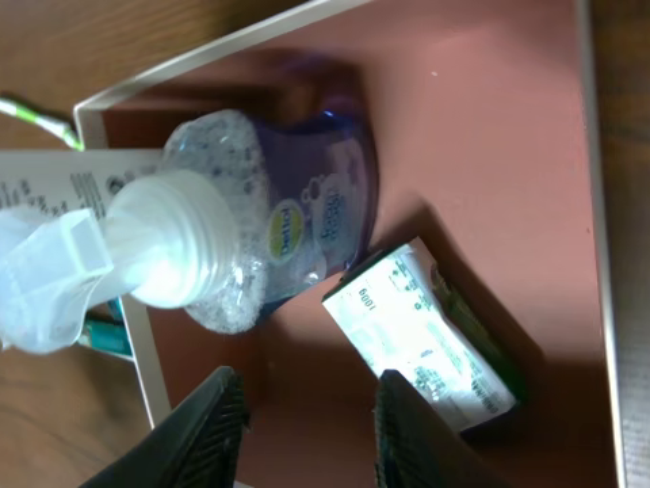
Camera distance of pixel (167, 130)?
around 214 mm
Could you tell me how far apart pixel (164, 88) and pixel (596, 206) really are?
around 178 mm
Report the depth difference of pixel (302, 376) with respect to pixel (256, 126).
around 131 mm
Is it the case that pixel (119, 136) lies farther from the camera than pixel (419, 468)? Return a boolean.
true
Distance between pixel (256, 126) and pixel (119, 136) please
around 87 mm
